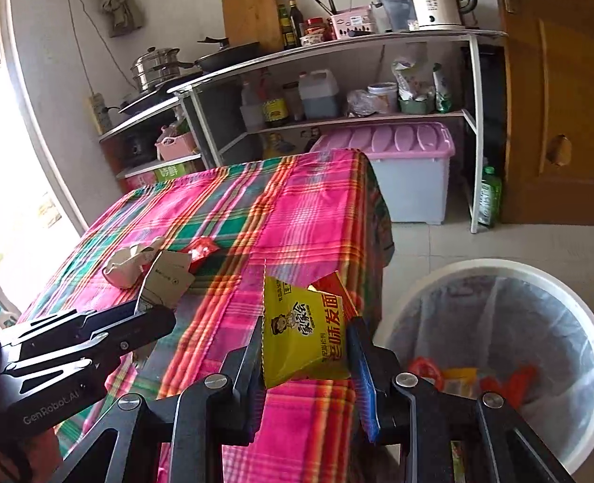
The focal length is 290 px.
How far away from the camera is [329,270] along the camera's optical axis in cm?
26.1

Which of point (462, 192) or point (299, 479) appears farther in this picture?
point (462, 192)

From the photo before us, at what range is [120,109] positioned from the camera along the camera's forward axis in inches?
44.30

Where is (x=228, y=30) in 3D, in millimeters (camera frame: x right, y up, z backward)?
(-342, 1025, -1115)

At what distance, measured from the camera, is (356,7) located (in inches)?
31.03

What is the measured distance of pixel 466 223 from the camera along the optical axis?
1003mm

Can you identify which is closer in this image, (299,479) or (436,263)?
(299,479)

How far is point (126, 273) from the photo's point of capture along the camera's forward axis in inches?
12.23

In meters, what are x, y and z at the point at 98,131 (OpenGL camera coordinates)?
(-1.053, 0.590, -1.203)

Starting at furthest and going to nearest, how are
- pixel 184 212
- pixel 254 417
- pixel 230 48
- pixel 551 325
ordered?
1. pixel 230 48
2. pixel 184 212
3. pixel 551 325
4. pixel 254 417

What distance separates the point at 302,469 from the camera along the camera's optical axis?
0.425 ft

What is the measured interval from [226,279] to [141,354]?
5.54 inches

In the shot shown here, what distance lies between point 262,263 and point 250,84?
116.3 centimetres

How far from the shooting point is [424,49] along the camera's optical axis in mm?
829

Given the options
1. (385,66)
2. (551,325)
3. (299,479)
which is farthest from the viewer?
(385,66)

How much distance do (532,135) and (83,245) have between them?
132.0cm

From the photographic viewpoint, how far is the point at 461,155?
3.771ft

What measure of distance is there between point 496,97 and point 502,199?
0.385 metres

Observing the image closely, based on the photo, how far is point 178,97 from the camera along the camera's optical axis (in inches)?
38.14

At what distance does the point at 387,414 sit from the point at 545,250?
3.712 feet

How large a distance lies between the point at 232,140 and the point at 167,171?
370mm

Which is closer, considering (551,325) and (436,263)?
(551,325)

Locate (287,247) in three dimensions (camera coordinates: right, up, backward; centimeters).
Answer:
(-1.0, -0.6, -30.6)
